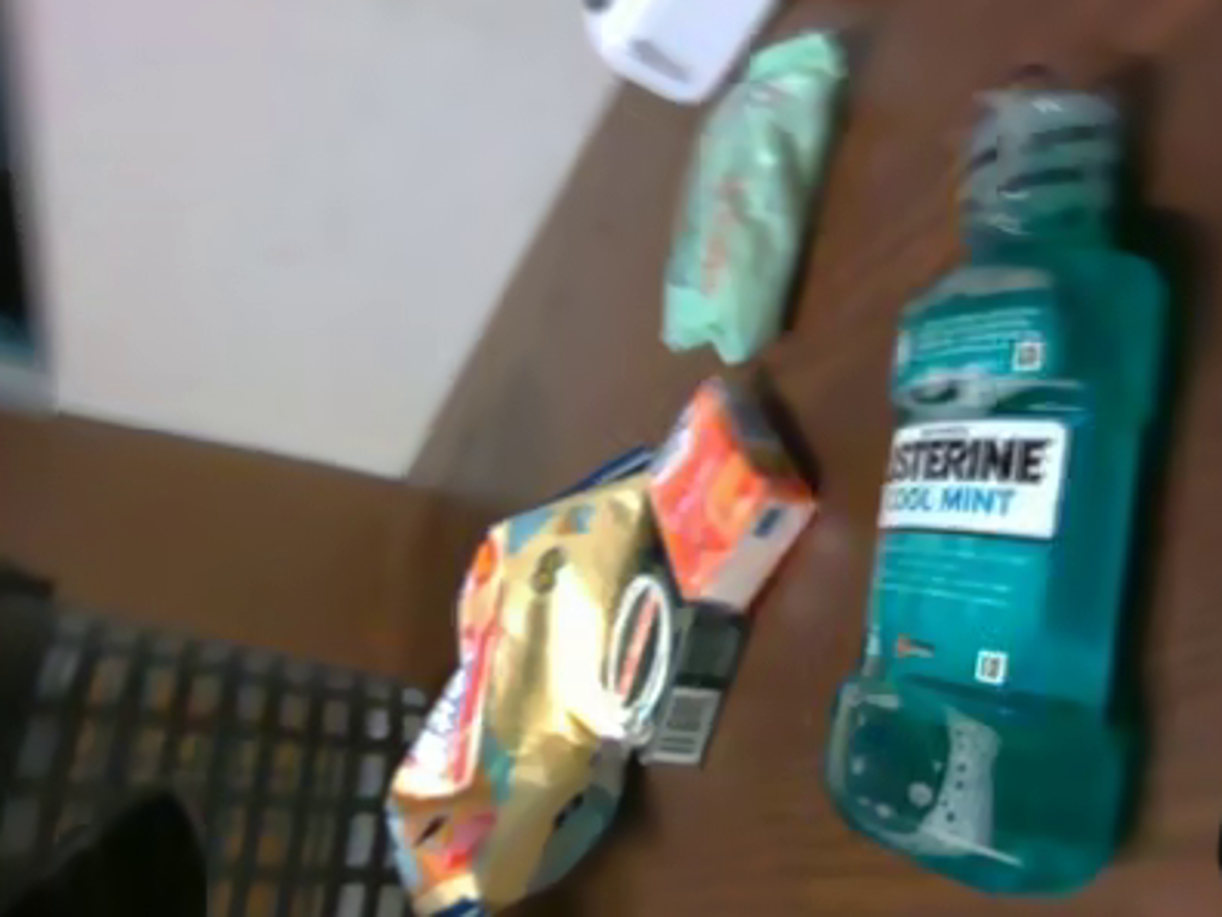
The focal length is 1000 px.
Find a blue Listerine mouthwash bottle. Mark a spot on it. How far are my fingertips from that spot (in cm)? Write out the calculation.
Where the fingertips would meet: pixel (689, 854), depth ≈ 9.5 cm
Blue Listerine mouthwash bottle: pixel (979, 757), depth ≈ 19.9 cm
Ahead = object depth - fingertip depth = 19.9 - 9.5 = 10.4 cm
Right of the fingertips ≈ 5.8 cm
Down from the fingertips ≈ 1.9 cm
Total distance = √(ahead² + right² + down²) = √(10.4² + 5.8² + 1.9²) = 12.1 cm
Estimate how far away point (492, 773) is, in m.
0.40
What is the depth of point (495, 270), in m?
0.82
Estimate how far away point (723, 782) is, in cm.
34.0
